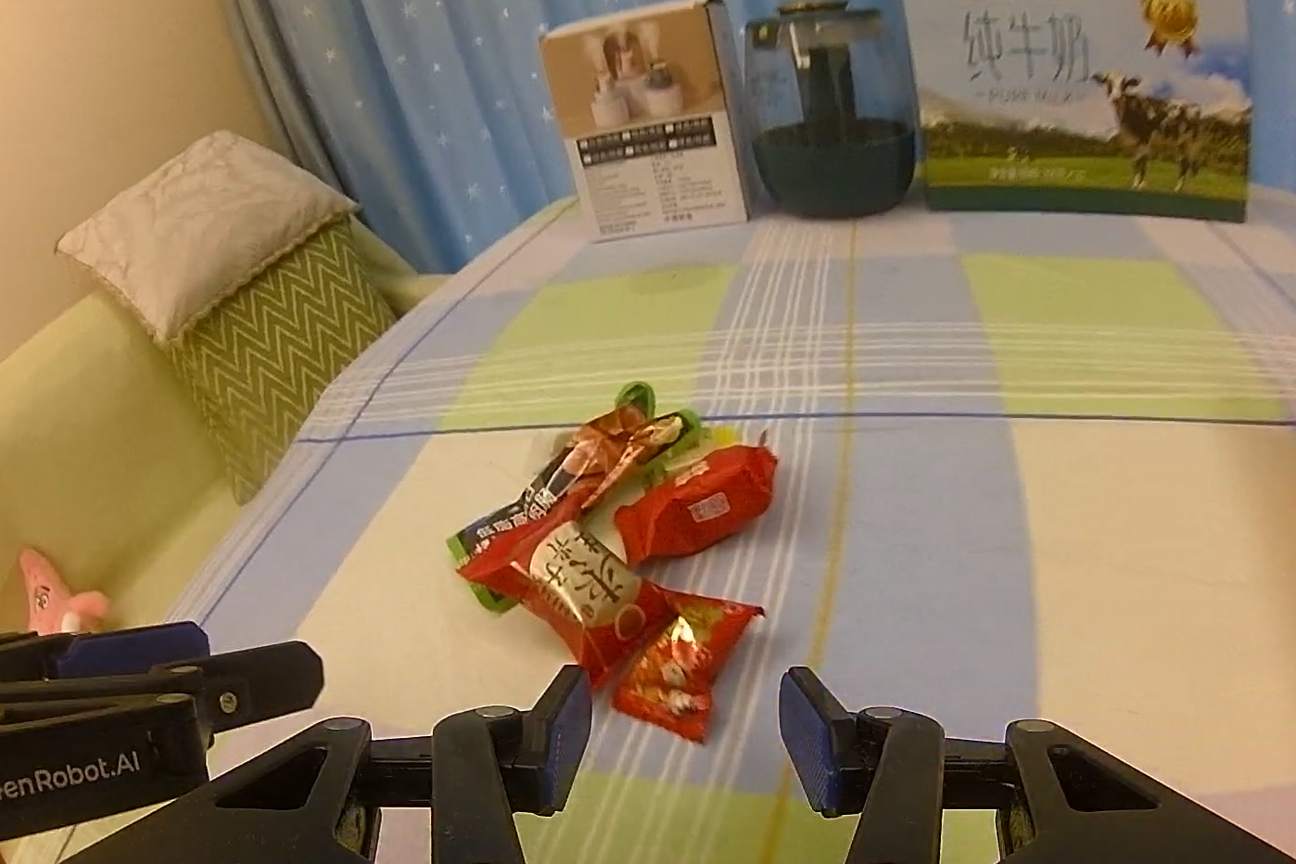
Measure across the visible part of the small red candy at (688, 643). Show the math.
Physical size ~ 4.2 cm
Endpoints: (652, 725), (709, 600)
Size in the image = sqrt((709 - 652)**2 + (725 - 600)**2) = 137 px
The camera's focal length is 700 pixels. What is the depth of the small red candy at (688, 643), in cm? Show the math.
Depth = focal length * physical size / size in the image = 700 * 4.2 / 137 = 21.5 cm
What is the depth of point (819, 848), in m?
0.168
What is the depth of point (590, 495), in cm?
27.0
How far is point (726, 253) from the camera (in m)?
0.467
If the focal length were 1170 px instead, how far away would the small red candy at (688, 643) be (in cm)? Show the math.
Depth = focal length * physical size / size in the image = 1170 * 4.2 / 137 = 35.9 cm
